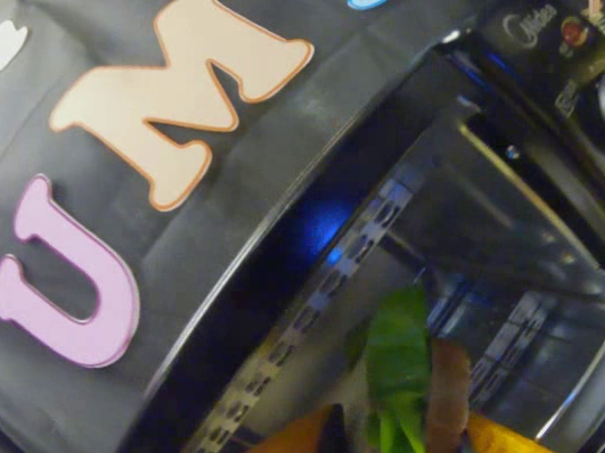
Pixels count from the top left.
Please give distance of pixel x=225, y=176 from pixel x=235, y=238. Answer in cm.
~9.9 centimetres
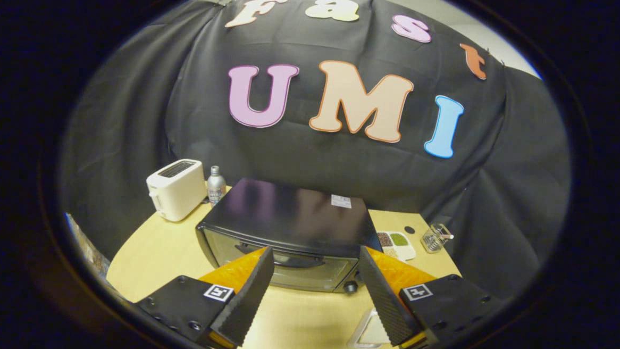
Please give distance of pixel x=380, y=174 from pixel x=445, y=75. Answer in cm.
~59.3 centimetres
